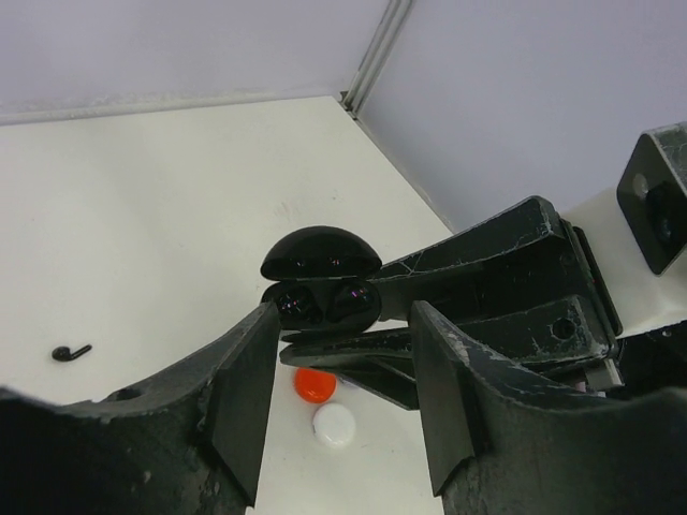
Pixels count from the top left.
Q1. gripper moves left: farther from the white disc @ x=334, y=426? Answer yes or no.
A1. No

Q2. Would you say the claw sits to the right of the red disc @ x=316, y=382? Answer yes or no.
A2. Yes

